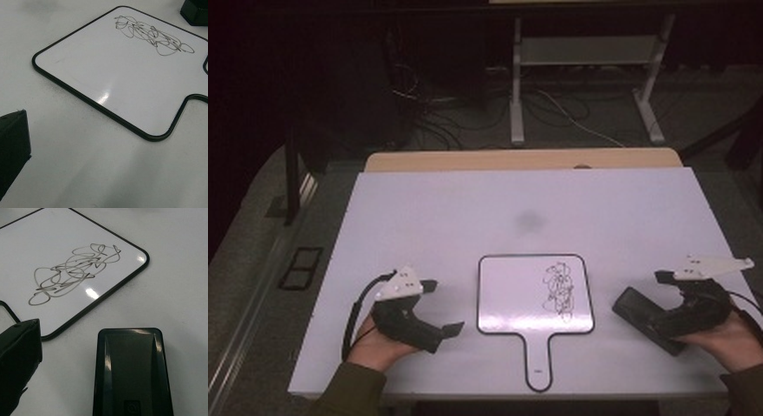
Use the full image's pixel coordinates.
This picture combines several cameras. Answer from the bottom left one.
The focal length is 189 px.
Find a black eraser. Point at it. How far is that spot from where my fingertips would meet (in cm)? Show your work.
Where the fingertips would meet: at (123, 323), depth ≈ 11.2 cm
Black eraser: at (129, 373), depth ≈ 12.7 cm
Forward = object depth - fingertip depth = 12.7 - 11.2 = 1.5 cm
Right of the fingertips ≈ 0.5 cm
Down from the fingertips ≈ 3.5 cm
Distance = √(forward² + right² + down²) = √(1.5² + 0.5² + 3.5²) = 3.8 cm
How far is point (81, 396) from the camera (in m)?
0.145
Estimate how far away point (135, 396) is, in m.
0.119
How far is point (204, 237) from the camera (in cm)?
24.4
